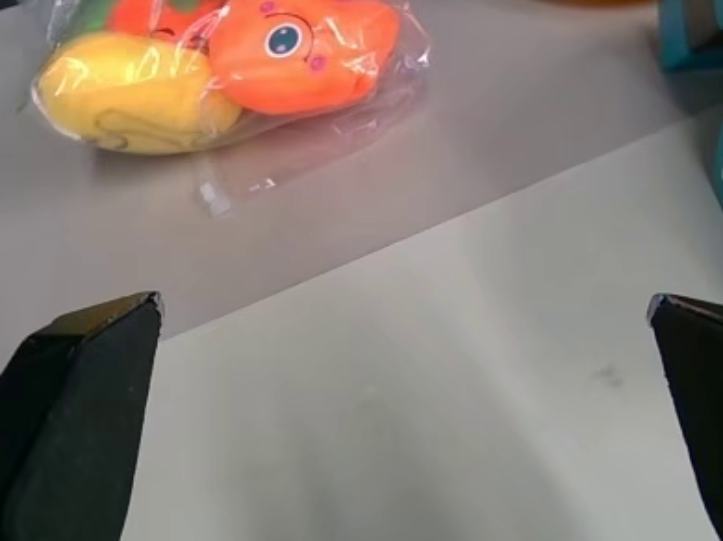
(1) The point at <93, 515> is how far from the camera? Answer in m. Format: JSON
Solution: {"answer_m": 0.08}
(2) Compute the depth of the point at <443, 84> in camera coordinates. Answer in m. Format: JSON
Solution: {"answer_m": 0.38}
(3) does the point at <95, 506> exceed 0.03 m in distance from the camera
Format: JSON
Solution: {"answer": true}
(4) How far from the camera would you say the point at <699, 436> is? Answer in m. Format: JSON
Solution: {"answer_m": 0.09}
